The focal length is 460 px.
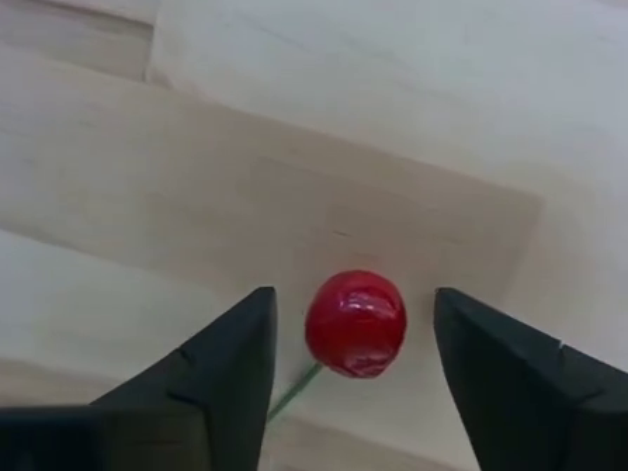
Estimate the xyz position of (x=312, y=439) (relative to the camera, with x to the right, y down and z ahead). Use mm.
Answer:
(0, 55, 124)

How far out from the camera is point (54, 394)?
0.125 m

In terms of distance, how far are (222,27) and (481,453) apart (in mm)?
103

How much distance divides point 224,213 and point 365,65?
0.157ft

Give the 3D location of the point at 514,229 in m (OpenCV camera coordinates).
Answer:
(0.048, -0.001, 0.108)

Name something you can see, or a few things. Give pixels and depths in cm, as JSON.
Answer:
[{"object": "red cherry", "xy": [356, 322], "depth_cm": 9.7}]

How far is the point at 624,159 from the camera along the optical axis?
0.338 ft

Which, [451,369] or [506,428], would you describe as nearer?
[506,428]

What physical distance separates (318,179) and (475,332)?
4.9 centimetres

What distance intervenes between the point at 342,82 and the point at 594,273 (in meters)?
0.077

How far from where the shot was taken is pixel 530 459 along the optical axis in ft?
0.225

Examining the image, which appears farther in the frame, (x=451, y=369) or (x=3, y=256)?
(x=3, y=256)

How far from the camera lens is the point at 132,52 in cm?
10.4

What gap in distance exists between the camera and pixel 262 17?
0.332 ft

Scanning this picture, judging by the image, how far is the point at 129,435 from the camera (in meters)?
0.039

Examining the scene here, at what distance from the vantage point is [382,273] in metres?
0.113

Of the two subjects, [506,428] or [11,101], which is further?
[11,101]

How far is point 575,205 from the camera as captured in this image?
0.106m
